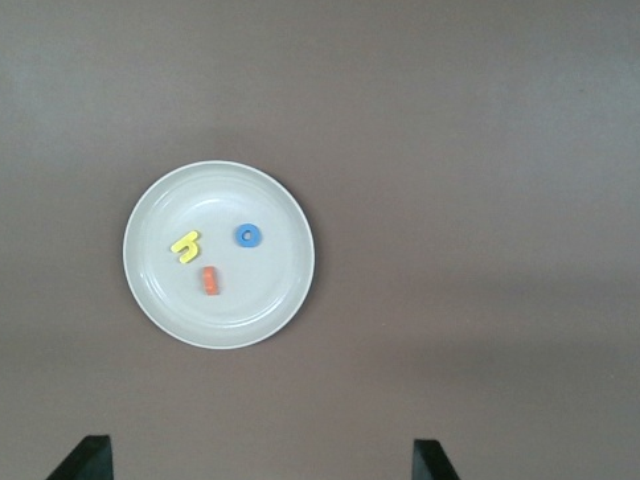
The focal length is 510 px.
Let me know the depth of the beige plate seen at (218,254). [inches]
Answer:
Approximately 21.5 in.
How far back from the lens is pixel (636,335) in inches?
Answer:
Pixel (636,335) sits about 22.7 in away.
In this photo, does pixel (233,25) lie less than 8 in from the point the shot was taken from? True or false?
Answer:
False
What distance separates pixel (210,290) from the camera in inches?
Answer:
The depth is 21.6 in.
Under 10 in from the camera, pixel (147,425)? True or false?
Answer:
False
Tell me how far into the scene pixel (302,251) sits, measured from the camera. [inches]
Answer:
Approximately 21.1 in.
